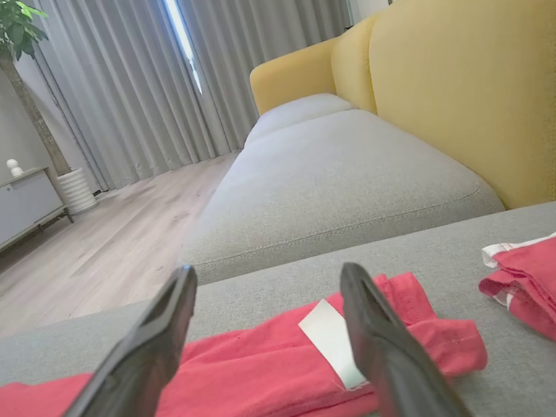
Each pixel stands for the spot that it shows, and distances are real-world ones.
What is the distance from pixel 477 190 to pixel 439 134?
0.301 m

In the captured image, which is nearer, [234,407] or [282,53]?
[234,407]

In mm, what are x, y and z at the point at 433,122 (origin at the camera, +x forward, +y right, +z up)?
(845, 353, 194)

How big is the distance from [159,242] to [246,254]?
1.344 meters

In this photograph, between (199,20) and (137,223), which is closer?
(137,223)

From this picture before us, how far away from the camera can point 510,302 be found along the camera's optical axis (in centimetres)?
22.8

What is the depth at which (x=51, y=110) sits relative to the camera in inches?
140.11

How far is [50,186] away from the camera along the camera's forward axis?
2.733 meters

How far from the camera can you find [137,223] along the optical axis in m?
2.244

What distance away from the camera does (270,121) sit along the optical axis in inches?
77.64

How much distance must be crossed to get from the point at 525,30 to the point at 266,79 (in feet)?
7.738

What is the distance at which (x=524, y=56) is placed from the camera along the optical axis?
1.578 ft

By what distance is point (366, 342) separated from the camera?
0.266 ft

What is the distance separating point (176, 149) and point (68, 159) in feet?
3.379

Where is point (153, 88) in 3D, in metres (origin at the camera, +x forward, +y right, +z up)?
(3.584, -1.224, 1.174)

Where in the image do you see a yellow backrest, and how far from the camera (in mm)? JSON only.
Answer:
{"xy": [523, 75], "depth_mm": 489}

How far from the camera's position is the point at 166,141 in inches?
147.57

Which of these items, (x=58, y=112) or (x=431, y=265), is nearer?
(x=431, y=265)
